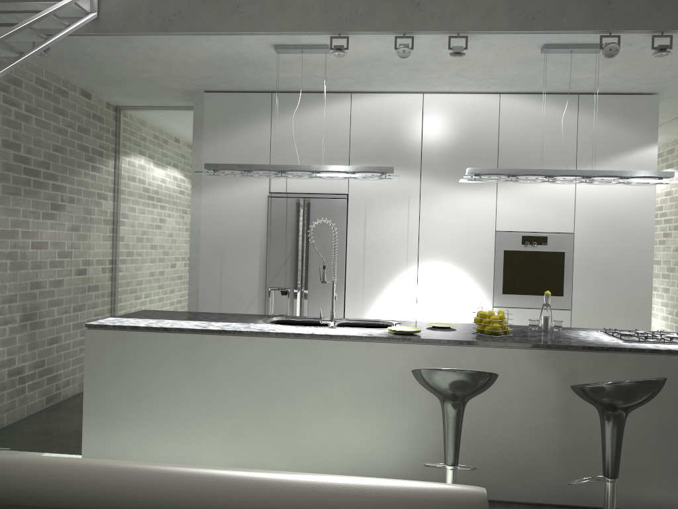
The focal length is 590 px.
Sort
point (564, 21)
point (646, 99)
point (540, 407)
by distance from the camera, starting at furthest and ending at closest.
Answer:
1. point (646, 99)
2. point (564, 21)
3. point (540, 407)

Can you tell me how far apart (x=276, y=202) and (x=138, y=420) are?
2.48m

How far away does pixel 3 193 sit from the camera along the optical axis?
4625 millimetres

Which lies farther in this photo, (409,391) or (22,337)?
(22,337)

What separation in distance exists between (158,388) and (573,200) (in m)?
3.89

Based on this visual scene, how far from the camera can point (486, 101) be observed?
17.8ft

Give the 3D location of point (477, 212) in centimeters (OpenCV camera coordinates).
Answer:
(128, -39, 542)

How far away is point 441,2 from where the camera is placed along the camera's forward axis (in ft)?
13.0

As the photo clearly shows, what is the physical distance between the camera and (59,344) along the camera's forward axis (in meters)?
5.46

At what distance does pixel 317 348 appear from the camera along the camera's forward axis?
366 cm

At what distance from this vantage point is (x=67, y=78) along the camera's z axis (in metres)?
5.40

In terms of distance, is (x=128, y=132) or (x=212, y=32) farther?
(x=128, y=132)

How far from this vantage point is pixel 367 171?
13.8 ft

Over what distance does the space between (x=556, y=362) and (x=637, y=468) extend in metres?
0.77

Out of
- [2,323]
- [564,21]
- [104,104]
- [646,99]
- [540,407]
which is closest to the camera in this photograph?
[540,407]

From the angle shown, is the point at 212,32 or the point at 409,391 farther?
the point at 212,32

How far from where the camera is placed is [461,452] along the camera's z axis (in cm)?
358

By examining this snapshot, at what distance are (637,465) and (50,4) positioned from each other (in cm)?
478

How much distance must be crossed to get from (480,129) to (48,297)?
4.20 metres

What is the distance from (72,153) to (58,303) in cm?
143

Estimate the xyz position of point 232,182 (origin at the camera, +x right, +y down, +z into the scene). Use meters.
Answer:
(-1.03, -0.69, 5.64)

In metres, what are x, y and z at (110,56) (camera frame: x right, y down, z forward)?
(-1.83, -1.59, 4.71)

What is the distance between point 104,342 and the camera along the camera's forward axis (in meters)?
3.79
